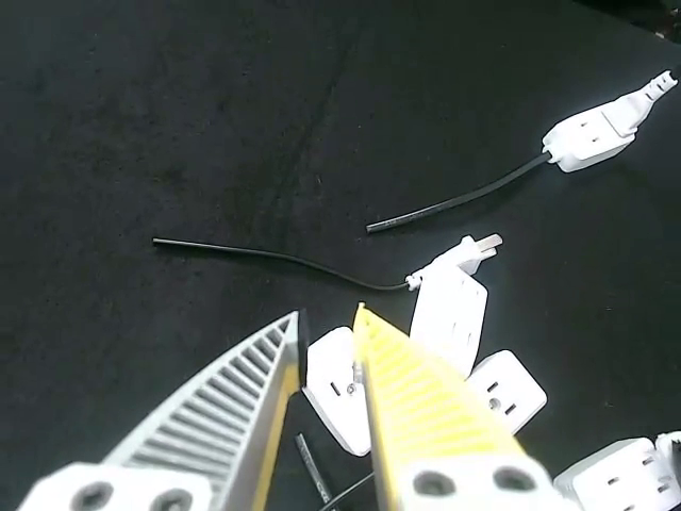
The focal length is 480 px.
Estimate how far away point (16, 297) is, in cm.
21.0
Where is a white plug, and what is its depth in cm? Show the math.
Pixel: (590, 137)
Opposite edges: (604, 104), (625, 147)
Apparent size = √((625 − 604)² + (147 − 104)²) = 48 px
True size ≈ 3.0 cm
Depth = focal length × true size / apparent size = 480 × 3.0 / 48 = 30.0 cm
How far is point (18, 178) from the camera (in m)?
0.232
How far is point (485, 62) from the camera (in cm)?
32.5
